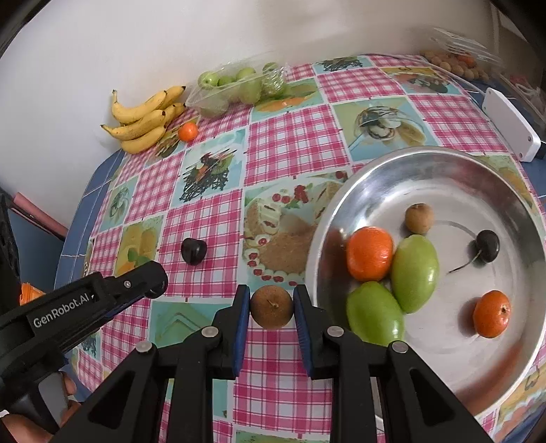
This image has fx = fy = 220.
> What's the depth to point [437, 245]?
around 146 millimeters
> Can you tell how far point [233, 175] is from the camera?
around 268 millimeters
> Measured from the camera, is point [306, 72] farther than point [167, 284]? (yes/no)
yes
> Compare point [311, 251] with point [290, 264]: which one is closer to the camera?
point [311, 251]
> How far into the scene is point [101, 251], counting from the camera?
around 324 millimeters
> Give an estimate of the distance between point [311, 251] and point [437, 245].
around 114 millimeters
